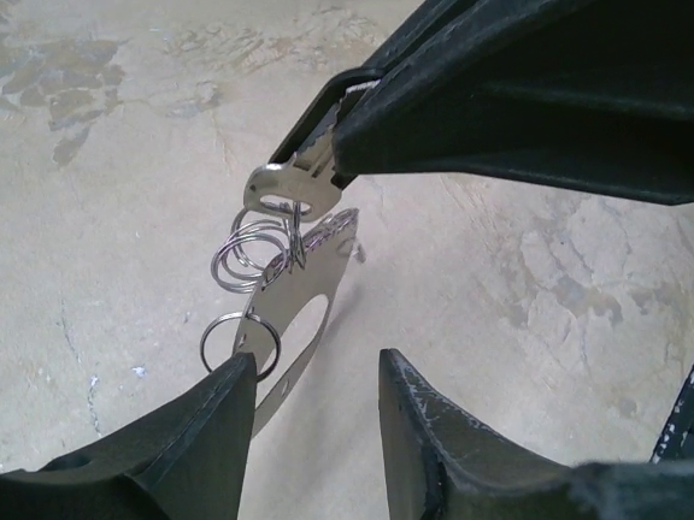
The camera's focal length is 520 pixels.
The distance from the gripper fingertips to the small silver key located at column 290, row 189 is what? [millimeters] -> 50 millimeters from the fingertips.
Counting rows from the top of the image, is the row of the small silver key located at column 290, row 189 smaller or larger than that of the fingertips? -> The row number is smaller for the small silver key located at column 290, row 189.
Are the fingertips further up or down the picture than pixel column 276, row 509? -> In the picture, the fingertips appear further up.
